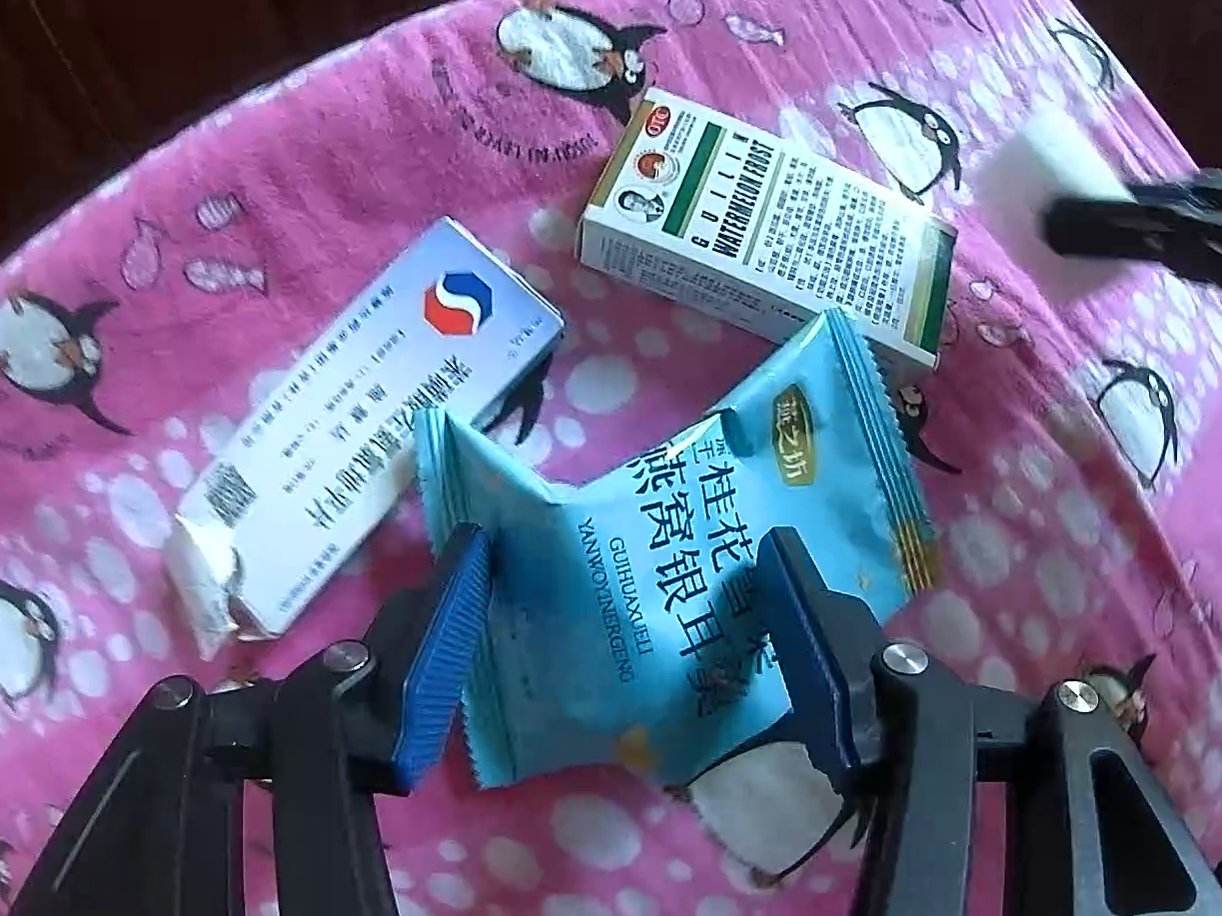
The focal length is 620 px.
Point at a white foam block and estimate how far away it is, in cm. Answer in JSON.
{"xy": [1050, 159], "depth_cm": 14.5}
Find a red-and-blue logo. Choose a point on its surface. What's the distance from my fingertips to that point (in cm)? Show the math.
Where the fingertips would meet: pixel (622, 557), depth ≈ 13.1 cm
Red-and-blue logo: pixel (457, 303), depth ≈ 15.3 cm
Forward = object depth - fingertip depth = 15.3 - 13.1 = 2.2 cm
Right of the fingertips ≈ -4.3 cm
Down from the fingertips ≈ -5.9 cm
Total distance = √(forward² + right² + down²) = √(2.2² + (-4.3)² + (-5.9)²) = 7.6 cm
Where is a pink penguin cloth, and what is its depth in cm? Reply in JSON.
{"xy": [1122, 457], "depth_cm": 16.9}
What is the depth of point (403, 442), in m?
0.142
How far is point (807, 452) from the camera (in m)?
0.138
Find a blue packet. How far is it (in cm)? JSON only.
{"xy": [622, 646], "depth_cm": 10.7}
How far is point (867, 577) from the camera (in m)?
0.135
